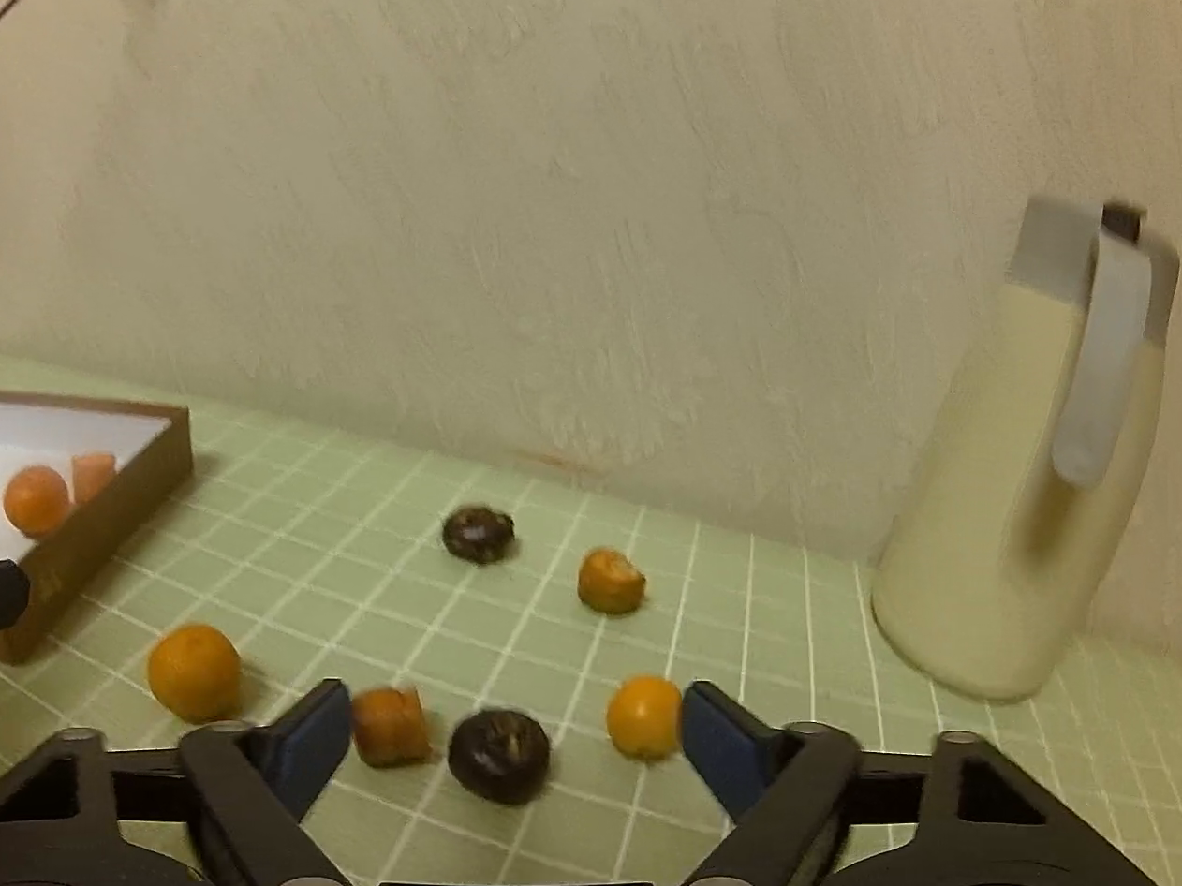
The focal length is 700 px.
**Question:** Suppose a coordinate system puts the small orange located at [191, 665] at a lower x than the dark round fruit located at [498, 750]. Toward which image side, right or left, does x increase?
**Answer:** Right

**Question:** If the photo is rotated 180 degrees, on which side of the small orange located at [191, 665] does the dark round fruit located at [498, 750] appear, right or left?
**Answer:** Left

